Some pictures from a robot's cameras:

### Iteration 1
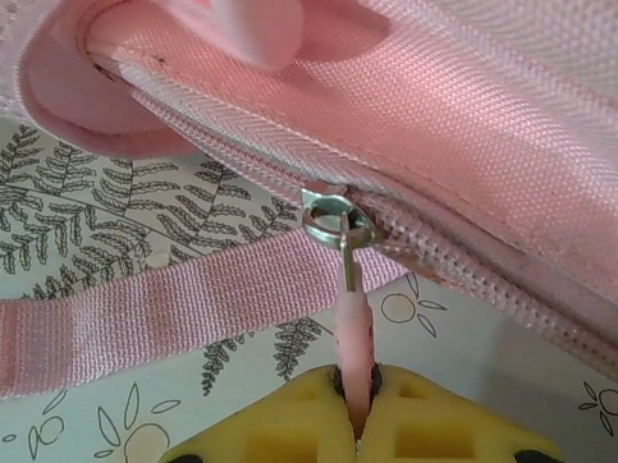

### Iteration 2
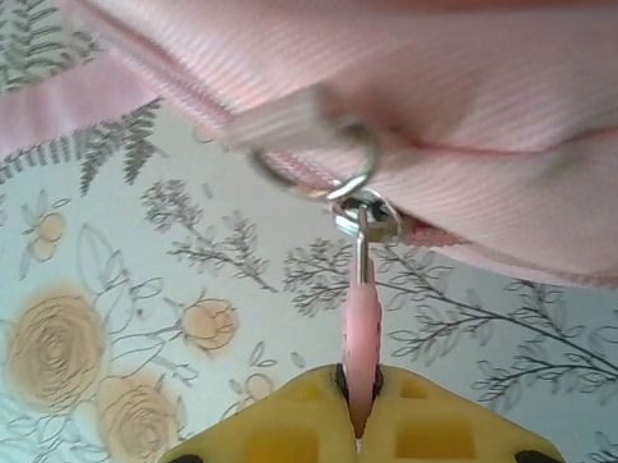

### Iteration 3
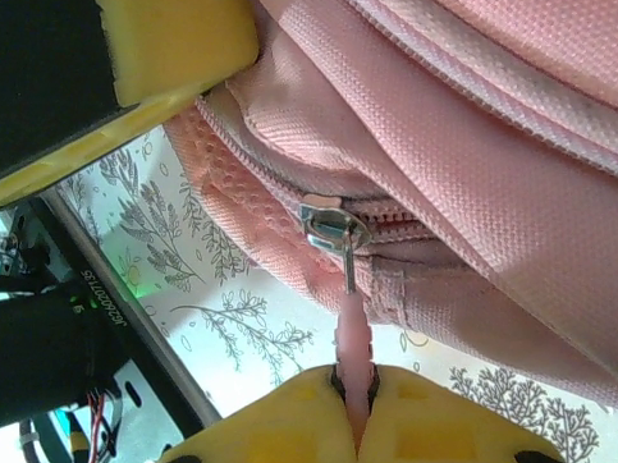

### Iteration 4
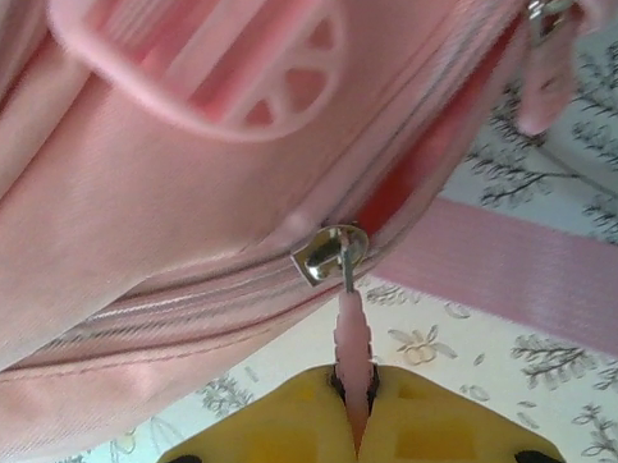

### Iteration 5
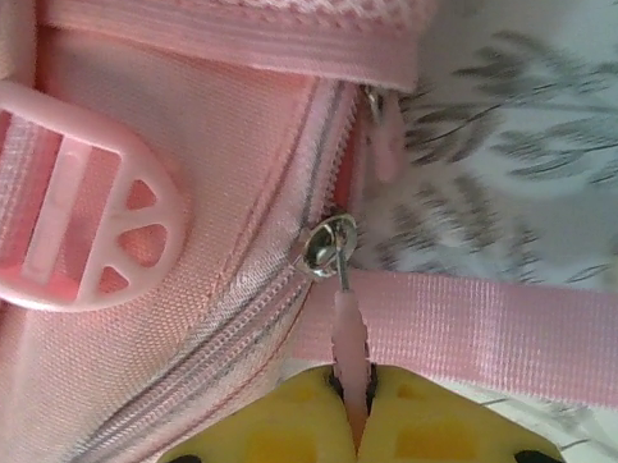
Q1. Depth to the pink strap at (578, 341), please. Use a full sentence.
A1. The distance between the lens and the pink strap at (578, 341) is 11.6 cm.

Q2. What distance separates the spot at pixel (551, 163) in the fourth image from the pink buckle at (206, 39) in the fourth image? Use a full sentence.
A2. The estimated distance from the pink buckle at (206, 39) in the fourth image to the spot at pixel (551, 163) in the fourth image is 9.4 cm.

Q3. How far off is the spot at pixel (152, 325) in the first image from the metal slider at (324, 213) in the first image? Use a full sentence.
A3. The spot at pixel (152, 325) in the first image lies at a distance from the metal slider at (324, 213) in the first image of about 6.7 cm.

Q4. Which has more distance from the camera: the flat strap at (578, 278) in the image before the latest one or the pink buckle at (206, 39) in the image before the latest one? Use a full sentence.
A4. Comparing the pink buckle at (206, 39) in the image before the latest one with the flat strap at (578, 278) in the image before the latest one, the object at greater depth is the flat strap.

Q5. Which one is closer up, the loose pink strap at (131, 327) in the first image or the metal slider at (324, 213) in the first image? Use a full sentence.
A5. Depth-wise, of the loose pink strap at (131, 327) in the first image and the metal slider at (324, 213) in the first image, the nearer is the metal slider.

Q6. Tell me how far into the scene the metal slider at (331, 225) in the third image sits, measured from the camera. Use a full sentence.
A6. Relative to the camera, the metal slider at (331, 225) in the third image sits at a depth of 11.2 cm.

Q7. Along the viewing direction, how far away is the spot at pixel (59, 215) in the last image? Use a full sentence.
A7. The range from the camera to the spot at pixel (59, 215) in the last image is 8.7 cm.

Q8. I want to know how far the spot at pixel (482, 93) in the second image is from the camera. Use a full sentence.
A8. In camera coordinates, the spot at pixel (482, 93) in the second image has a depth of 6.3 cm.

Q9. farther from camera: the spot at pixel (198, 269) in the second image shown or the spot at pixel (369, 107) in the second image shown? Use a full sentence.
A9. Of the spot at pixel (198, 269) in the second image shown and the spot at pixel (369, 107) in the second image shown, the one with the larger depth is the spot at pixel (198, 269) in the second image shown.

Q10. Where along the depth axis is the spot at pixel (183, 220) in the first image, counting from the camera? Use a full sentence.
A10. From where the picture was taken, the spot at pixel (183, 220) in the first image is about 15.0 cm away.

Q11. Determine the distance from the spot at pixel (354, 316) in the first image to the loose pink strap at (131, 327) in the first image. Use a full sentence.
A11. As the crow flies, the spot at pixel (354, 316) in the first image to the loose pink strap at (131, 327) in the first image is 7.4 cm.

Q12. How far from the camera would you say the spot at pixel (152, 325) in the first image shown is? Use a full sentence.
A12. The range from the camera to the spot at pixel (152, 325) in the first image shown is 13.4 cm.

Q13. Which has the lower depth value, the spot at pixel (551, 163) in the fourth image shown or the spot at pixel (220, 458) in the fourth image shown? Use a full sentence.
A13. From the camera's viewpoint, the closer of the spot at pixel (551, 163) in the fourth image shown and the spot at pixel (220, 458) in the fourth image shown is the spot at pixel (220, 458) in the fourth image shown.

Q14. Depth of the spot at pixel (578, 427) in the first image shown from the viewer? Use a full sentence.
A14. The scene depth at the spot at pixel (578, 427) in the first image shown is 10.6 cm.

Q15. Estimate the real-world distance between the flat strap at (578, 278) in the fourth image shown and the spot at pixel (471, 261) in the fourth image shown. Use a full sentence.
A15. The distance separating the flat strap at (578, 278) in the fourth image shown and the spot at pixel (471, 261) in the fourth image shown is roughly 2.7 cm.

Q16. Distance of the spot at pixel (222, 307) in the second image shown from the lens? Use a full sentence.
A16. Along the camera's viewing axis, the spot at pixel (222, 307) in the second image shown is 16.4 cm out.

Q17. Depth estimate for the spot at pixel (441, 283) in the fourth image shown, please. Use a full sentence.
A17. The camera is separated from the spot at pixel (441, 283) in the fourth image shown by 13.9 cm.

